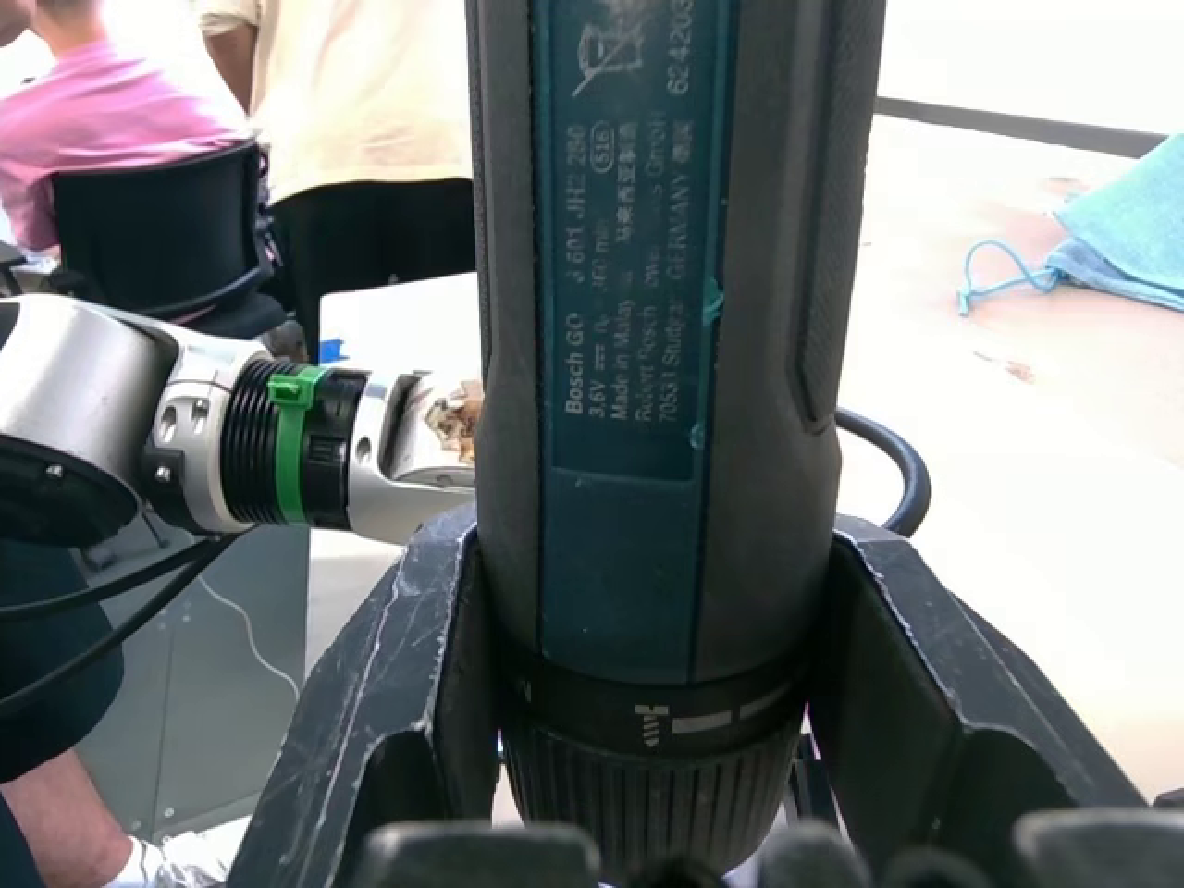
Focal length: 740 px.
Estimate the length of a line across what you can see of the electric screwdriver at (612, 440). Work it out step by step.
Real size ≈ 3.3 cm
Edges: (478, 440), (837, 440)
Apparent size = 837 - 478 = 359 px
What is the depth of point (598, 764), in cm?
7.4
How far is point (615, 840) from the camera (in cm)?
8.0
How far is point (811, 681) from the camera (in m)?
0.082
